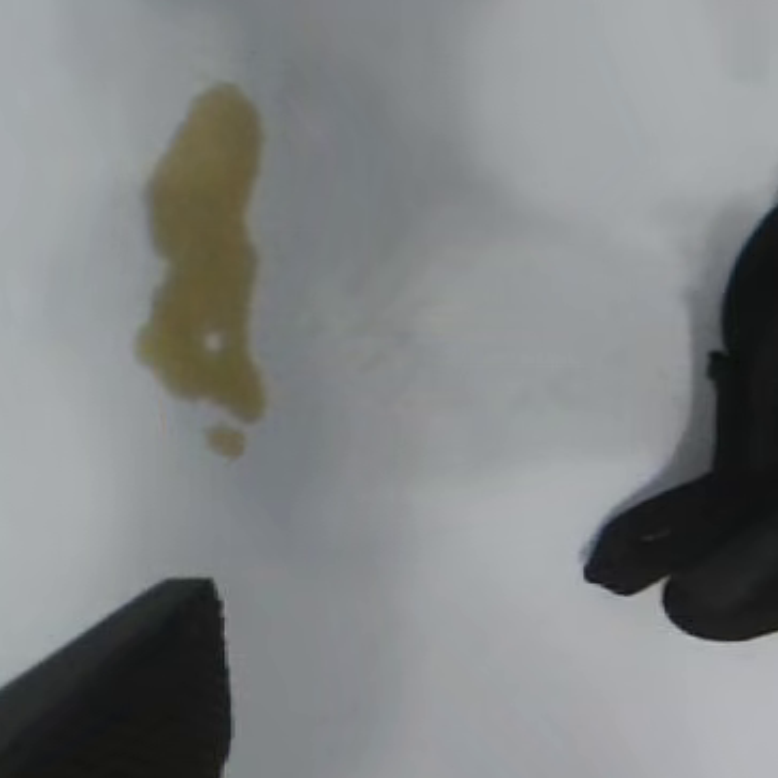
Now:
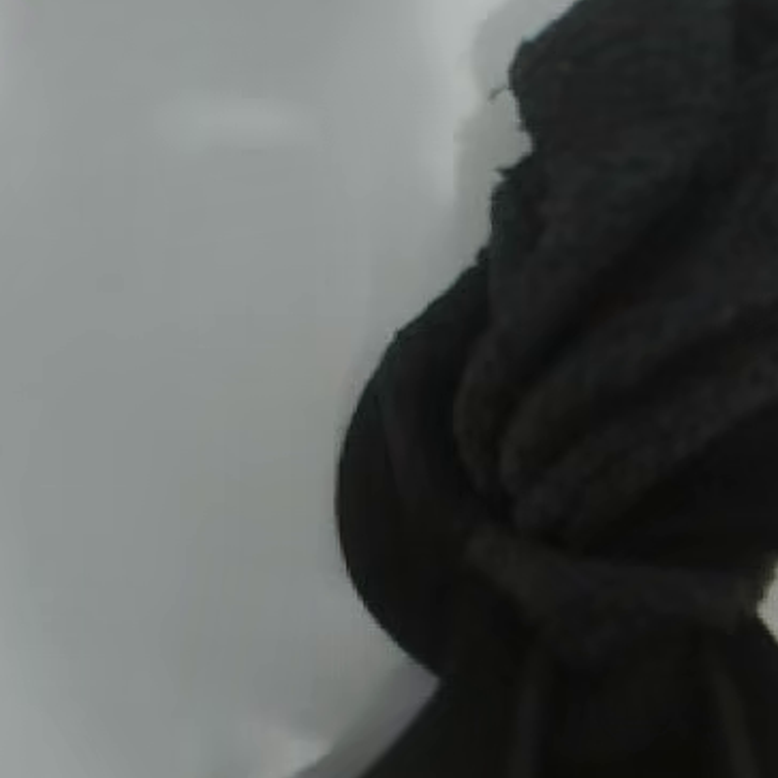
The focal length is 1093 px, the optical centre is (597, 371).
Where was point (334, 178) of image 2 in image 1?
out of view
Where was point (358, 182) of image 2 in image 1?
out of view
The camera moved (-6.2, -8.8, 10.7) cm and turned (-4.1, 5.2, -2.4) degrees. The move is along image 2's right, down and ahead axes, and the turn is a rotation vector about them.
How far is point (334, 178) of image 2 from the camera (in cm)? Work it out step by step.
In image 1: out of view, so can't triangulate
Depth ~ 14.2 cm
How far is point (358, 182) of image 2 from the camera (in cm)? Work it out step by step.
In image 1: out of view, so can't triangulate
Depth ~ 14.2 cm
